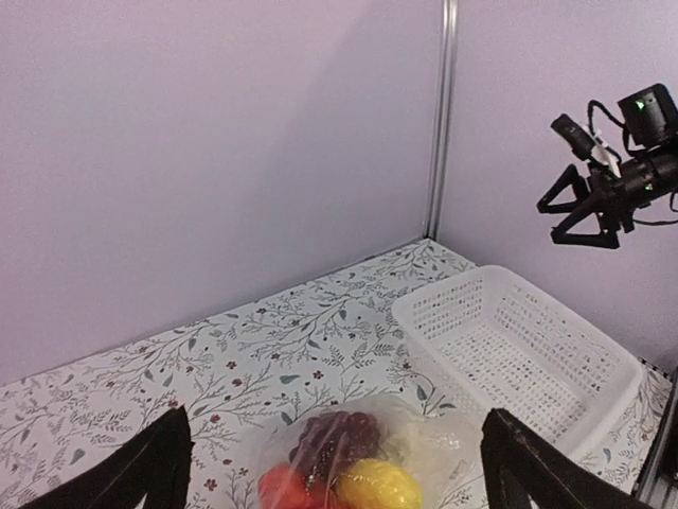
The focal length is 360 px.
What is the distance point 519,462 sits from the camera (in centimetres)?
7.3

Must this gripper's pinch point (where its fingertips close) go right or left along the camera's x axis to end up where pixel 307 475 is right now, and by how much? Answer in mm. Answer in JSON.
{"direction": "left", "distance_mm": 27}

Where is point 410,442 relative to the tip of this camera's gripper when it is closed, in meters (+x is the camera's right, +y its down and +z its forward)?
(0.087, 0.175, 0.284)

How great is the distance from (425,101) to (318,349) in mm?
608

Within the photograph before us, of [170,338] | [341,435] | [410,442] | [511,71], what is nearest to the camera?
[341,435]

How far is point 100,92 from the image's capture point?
16.15 inches

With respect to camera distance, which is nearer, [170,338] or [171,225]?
[171,225]

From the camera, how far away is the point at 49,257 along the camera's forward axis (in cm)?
44.6

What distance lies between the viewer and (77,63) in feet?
1.22

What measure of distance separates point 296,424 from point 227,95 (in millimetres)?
510

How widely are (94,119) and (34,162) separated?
11.2cm

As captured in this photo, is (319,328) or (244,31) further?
(319,328)

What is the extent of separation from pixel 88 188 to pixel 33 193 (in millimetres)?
91

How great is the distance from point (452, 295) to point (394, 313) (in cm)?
13.6

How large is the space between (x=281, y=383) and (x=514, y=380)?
14.67 inches

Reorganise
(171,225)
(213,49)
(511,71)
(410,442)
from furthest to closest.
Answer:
(511,71) → (171,225) → (213,49) → (410,442)

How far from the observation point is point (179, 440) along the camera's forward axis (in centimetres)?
9.0

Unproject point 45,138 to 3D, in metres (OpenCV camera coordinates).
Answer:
(-0.416, -0.159, 0.384)

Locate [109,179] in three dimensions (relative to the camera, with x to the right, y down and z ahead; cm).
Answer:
(-34.4, -10.6, 47.0)

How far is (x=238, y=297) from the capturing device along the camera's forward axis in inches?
27.46

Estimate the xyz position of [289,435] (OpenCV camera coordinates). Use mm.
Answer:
(-62, 250, 441)

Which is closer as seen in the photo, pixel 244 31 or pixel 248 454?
pixel 248 454

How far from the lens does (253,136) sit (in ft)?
1.93

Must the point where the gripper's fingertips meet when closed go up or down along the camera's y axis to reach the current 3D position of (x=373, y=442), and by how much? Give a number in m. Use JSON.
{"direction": "down", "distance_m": 0.148}

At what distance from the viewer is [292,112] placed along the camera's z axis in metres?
0.61

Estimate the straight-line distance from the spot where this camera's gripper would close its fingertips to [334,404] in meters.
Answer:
0.43

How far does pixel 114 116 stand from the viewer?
0.44 metres
